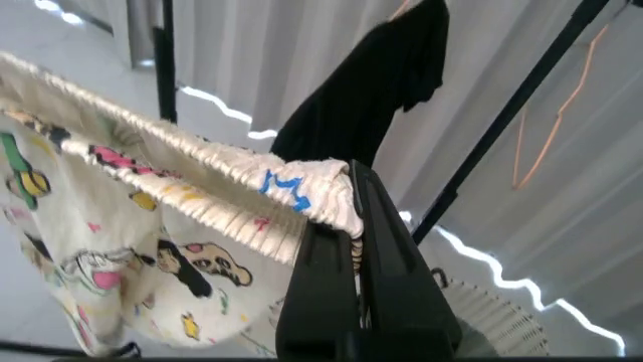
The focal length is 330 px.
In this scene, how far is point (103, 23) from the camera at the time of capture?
1.92 m

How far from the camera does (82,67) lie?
1692 mm

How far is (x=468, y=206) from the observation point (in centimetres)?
141.1

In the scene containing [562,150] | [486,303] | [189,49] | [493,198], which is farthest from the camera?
[189,49]

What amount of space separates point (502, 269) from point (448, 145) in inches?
27.16

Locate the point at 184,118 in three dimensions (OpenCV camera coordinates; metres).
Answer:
(-0.686, -0.318, 1.647)

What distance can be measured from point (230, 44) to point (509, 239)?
1561 millimetres

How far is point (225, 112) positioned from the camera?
175.5 cm

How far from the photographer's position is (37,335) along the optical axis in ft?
2.88

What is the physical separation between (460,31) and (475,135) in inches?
14.68

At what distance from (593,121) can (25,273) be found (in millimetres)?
1857

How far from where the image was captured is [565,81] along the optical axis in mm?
1002

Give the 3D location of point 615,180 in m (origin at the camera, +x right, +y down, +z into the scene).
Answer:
(1.024, 0.000, 1.099)

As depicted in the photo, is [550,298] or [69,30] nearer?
[550,298]

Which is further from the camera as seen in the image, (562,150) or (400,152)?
(400,152)

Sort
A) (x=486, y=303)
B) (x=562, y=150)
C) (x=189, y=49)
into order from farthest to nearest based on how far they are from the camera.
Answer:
(x=189, y=49), (x=562, y=150), (x=486, y=303)

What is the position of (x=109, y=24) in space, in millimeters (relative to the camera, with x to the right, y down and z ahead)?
(-1246, -926, 1901)

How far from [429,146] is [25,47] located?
210.1 cm

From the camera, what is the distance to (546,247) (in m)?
1.34

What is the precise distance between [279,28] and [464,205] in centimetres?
110.6

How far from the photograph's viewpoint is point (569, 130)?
3.560 feet

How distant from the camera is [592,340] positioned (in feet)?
4.54

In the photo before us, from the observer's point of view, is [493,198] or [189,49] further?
[189,49]
